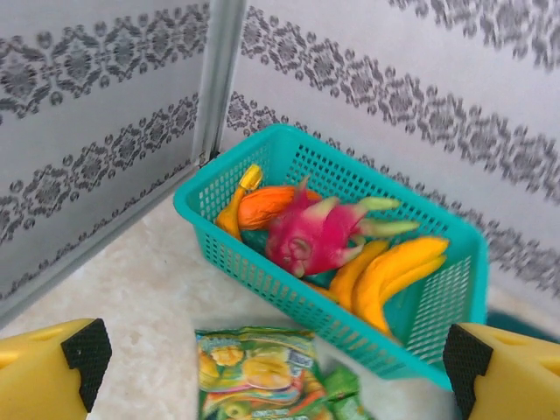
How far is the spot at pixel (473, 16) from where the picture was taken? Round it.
39 cm.
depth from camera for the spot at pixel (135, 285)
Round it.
41 cm.
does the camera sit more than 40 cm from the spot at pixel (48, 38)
No.
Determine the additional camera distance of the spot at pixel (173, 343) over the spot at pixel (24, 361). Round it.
31 cm.
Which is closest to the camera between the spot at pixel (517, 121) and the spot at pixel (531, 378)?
The spot at pixel (531, 378).
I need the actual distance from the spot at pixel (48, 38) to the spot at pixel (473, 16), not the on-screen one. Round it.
44 cm.
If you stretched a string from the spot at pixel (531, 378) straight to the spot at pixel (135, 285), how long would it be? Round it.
41 cm.
